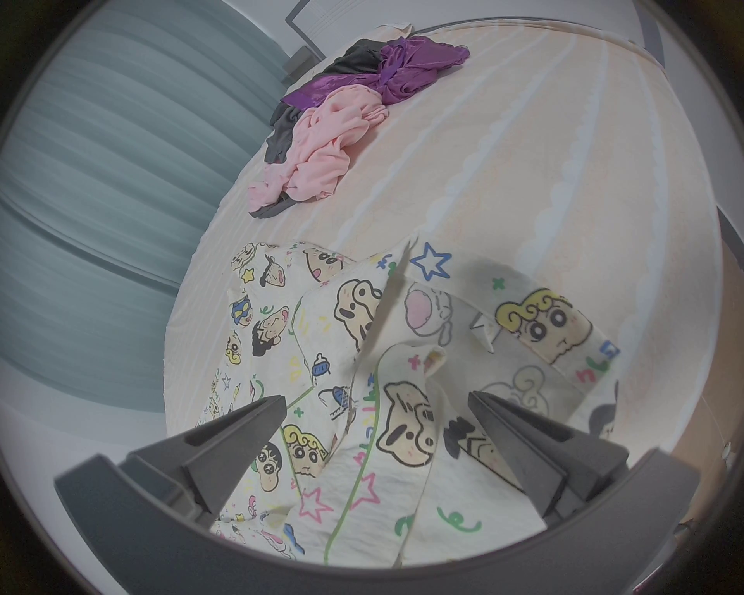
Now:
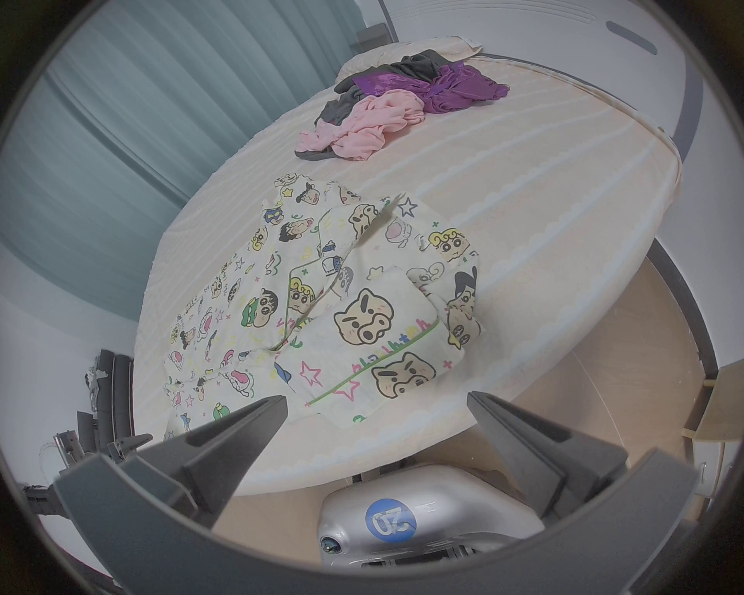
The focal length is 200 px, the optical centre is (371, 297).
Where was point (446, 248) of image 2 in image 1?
[539, 332]
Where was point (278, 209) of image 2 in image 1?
[246, 300]
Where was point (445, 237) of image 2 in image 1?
[531, 311]
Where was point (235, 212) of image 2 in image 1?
[212, 304]
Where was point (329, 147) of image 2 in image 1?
[283, 193]
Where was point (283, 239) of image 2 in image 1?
[258, 351]
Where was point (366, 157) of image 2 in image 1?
[332, 189]
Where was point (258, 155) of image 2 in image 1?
[223, 225]
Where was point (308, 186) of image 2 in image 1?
[268, 260]
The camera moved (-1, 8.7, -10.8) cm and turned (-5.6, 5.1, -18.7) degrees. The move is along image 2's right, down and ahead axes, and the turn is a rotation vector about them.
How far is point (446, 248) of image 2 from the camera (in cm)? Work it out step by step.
Match in image 1: (539, 332)
Lens distortion: too large to triangulate
Depth ≈ 20.6 cm
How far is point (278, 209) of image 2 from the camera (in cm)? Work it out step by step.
Match in image 1: (246, 300)
Lens distortion: too large to triangulate
Depth ≈ 34.0 cm
